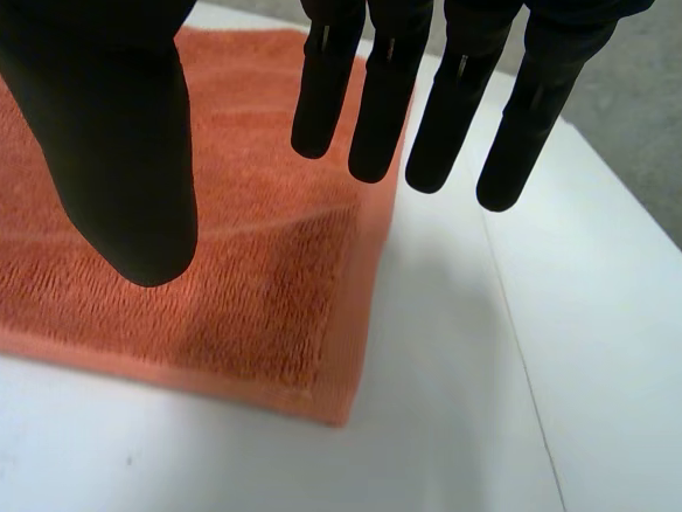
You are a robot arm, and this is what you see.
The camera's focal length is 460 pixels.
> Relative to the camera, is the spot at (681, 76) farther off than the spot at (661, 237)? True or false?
True.
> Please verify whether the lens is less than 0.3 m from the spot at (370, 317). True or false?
True.
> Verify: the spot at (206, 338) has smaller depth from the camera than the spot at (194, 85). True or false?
True.
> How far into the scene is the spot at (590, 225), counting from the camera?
Around 0.29 m.
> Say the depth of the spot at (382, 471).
Around 0.13 m.
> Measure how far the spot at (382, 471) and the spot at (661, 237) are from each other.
Around 0.26 m.
